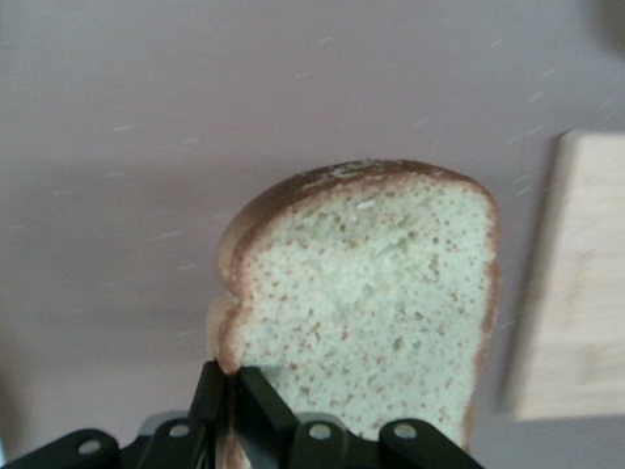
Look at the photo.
Which is closer to the camera if you compare the point at (560, 214) and the point at (433, 415)? The point at (433, 415)
Between the point at (516, 207) and the point at (25, 231), what's closest to the camera? The point at (25, 231)
How far does the point at (249, 123) lie from the point of view of this shot (inches)? Approx. 12.8 inches
